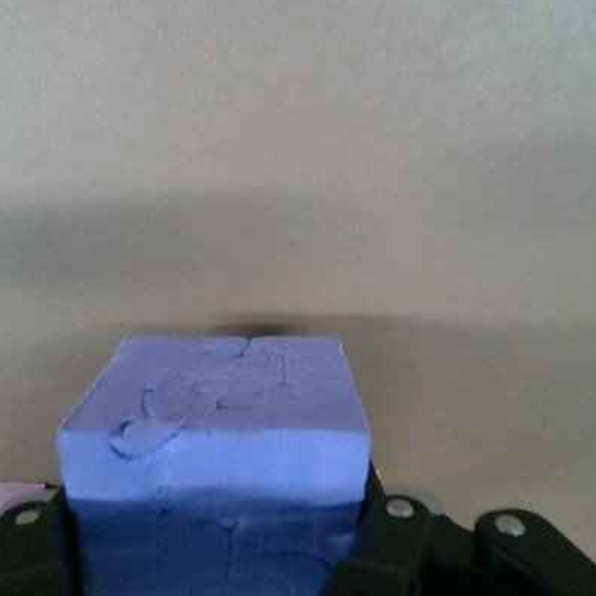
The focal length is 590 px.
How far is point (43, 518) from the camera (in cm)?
11.1
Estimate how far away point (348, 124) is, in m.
0.185
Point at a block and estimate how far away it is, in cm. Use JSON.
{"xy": [215, 453], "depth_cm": 11.3}
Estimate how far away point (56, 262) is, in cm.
20.5
